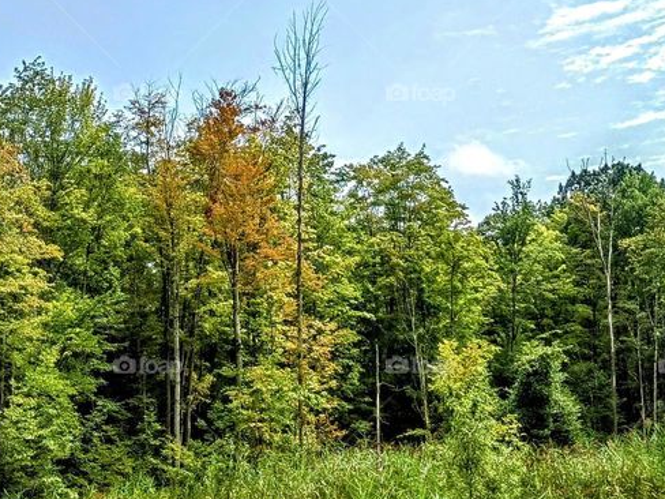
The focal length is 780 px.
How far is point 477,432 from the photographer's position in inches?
460

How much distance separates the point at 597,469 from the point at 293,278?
11712 millimetres

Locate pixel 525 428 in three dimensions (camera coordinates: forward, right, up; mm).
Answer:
(30939, 7661, -7023)

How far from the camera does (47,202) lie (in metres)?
30.7

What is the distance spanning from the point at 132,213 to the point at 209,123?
820 cm

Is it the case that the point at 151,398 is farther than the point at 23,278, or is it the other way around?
the point at 151,398

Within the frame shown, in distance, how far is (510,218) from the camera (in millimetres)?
39355

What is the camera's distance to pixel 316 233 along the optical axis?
29.0 meters

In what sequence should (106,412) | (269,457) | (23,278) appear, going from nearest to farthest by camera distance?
1. (269,457)
2. (23,278)
3. (106,412)

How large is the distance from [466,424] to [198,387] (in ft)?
51.3

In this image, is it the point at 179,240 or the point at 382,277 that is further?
the point at 382,277

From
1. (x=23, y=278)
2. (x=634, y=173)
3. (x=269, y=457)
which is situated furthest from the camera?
(x=634, y=173)

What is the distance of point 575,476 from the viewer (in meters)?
14.2

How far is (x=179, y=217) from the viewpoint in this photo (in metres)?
25.3

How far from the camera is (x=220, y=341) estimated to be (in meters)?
29.0

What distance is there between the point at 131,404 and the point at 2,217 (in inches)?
399

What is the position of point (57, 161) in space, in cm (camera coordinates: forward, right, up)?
(3115, -1068, 351)

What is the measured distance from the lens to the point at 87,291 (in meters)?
30.3

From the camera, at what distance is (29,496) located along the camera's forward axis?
1003 inches

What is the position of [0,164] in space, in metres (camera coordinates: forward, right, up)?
(23.96, -9.87, 2.61)

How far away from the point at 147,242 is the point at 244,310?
17.7ft

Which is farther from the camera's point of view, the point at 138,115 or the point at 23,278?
the point at 138,115

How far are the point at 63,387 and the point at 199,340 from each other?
5.00 meters
